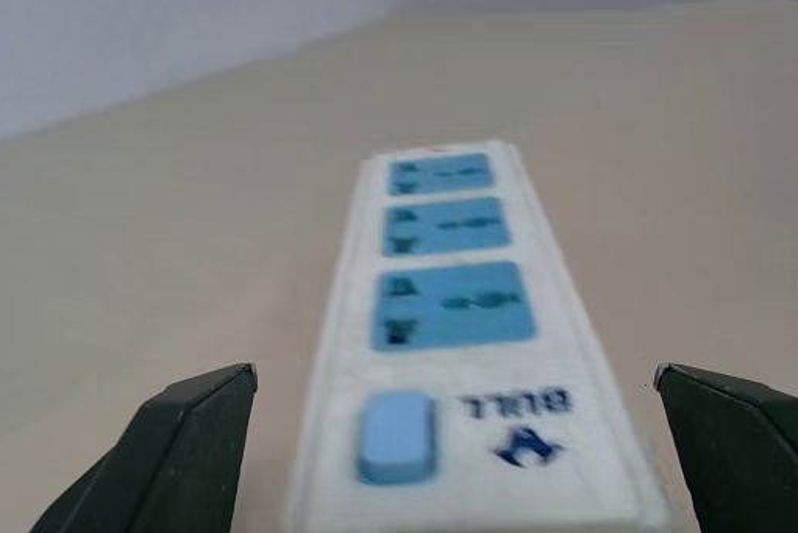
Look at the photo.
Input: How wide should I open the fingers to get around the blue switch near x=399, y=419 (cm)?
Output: 1.1 centimetres
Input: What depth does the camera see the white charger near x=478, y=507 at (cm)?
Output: 8.6 centimetres
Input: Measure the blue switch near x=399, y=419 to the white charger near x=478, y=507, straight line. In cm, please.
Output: 2.0 centimetres
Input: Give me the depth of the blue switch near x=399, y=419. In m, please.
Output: 0.098 metres
